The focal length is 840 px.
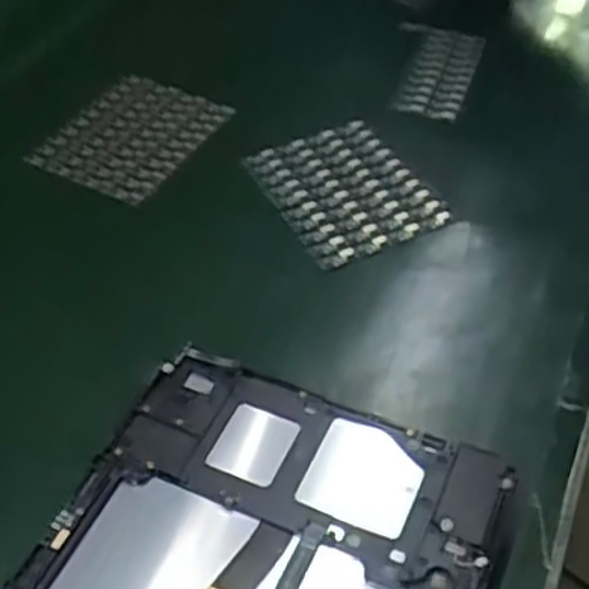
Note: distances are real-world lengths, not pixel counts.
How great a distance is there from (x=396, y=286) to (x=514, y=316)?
0.059 m

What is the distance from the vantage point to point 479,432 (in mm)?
359

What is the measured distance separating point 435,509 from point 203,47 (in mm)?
561

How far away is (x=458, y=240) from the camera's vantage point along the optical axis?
1.395ft

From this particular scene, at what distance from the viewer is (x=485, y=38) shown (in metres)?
0.556

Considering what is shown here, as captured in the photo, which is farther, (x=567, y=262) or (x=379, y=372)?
(x=567, y=262)

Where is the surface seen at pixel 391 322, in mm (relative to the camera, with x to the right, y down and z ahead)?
(46, 13, 395)

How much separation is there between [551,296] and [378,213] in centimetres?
10.3

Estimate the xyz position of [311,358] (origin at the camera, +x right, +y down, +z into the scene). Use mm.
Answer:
(8, 29, 385)

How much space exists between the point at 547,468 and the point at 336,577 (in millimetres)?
111

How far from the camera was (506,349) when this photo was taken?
0.382 m

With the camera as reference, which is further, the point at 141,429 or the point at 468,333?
the point at 468,333

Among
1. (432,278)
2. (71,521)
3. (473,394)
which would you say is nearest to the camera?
(71,521)

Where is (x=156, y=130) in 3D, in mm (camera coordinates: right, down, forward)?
(-80, -95, 494)

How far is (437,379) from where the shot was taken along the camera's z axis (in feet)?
1.240

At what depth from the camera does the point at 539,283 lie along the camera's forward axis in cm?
40.5

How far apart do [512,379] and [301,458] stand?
0.111 meters

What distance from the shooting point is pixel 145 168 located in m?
0.474

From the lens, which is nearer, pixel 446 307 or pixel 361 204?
pixel 446 307

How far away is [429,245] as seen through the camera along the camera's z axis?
42.9 cm

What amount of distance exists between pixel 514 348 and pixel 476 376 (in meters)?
0.023

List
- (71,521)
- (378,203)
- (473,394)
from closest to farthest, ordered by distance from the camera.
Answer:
(71,521) < (473,394) < (378,203)

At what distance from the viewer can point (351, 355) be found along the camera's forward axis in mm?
383
